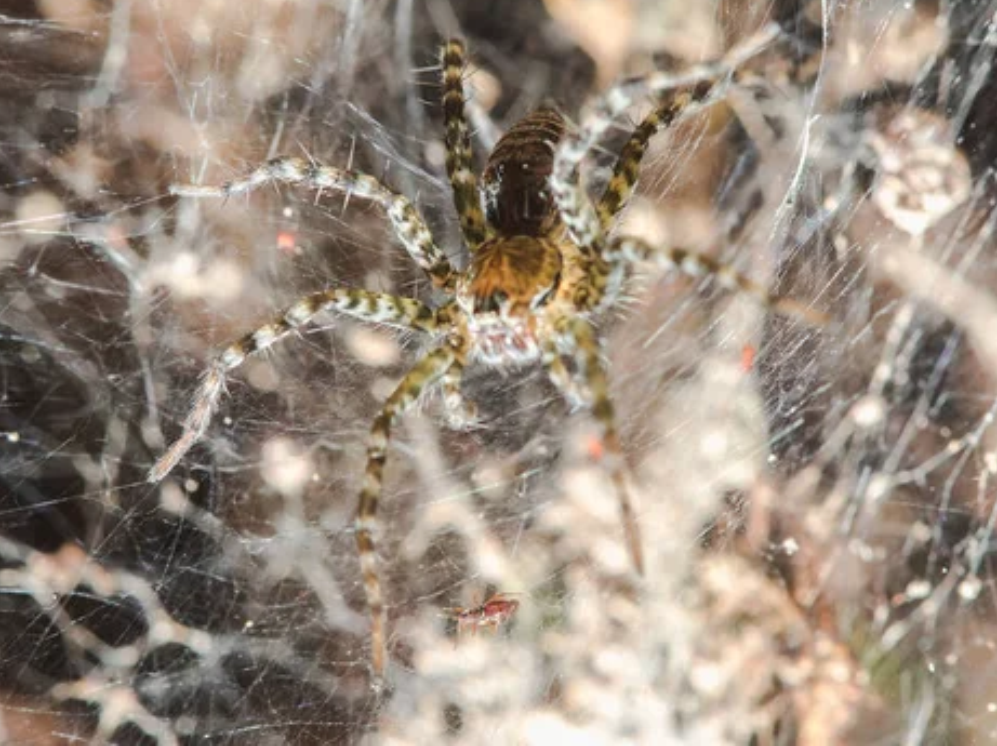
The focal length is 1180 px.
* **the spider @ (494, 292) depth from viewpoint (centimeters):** 6
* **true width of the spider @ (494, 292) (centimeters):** 4
